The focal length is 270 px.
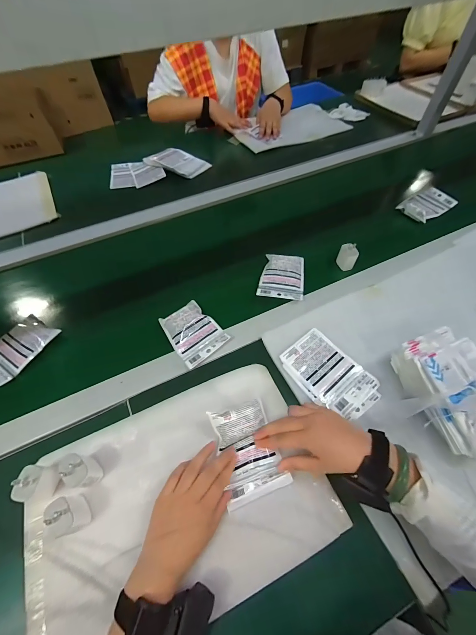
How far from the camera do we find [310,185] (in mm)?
1057

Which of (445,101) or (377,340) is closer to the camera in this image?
(377,340)

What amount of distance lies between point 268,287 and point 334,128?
77.2 cm

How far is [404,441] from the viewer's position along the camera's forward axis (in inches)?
16.57

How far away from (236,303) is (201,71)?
871 mm

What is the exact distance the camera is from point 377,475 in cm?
33.2

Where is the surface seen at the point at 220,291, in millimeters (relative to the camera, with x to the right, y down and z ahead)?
(-58, -84, 887)

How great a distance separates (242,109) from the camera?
3.507ft

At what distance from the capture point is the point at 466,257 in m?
0.593

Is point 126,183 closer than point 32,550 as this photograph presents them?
No

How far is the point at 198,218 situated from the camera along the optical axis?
0.826 meters

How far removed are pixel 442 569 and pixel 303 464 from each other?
194mm

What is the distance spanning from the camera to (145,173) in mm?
833

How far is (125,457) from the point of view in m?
0.407

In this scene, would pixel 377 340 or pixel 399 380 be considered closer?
pixel 399 380

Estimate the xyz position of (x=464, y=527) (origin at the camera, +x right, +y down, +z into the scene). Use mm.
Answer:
(254, 235, 301)

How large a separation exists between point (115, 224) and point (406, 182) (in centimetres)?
149.7

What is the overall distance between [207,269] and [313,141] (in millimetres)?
615

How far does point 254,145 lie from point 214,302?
21.53 inches

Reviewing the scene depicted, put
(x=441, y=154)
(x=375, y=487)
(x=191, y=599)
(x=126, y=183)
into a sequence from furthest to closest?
(x=441, y=154) → (x=126, y=183) → (x=375, y=487) → (x=191, y=599)

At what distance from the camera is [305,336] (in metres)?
0.506

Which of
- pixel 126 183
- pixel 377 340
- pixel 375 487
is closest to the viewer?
pixel 375 487

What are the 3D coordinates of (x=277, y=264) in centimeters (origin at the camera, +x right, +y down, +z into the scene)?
(9.0, -12.0, 60.6)
